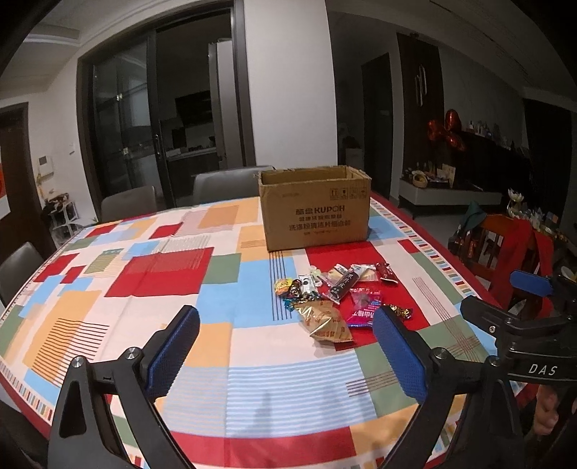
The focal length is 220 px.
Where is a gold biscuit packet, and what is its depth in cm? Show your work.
Pixel: (321, 318)
Opposite edges: (309, 332), (340, 314)
Span in pixels = √((340 - 309)² + (332 - 314)²) = 36 px
True span ≈ 4.8 cm
Depth = focal length · true span / span in pixels = 220 · 4.8 / 36 = 29.3 cm
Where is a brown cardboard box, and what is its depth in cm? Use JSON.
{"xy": [309, 206], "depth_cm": 44.1}
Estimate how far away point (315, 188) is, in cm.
42.2
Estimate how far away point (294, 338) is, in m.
0.292
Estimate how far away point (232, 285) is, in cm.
39.9
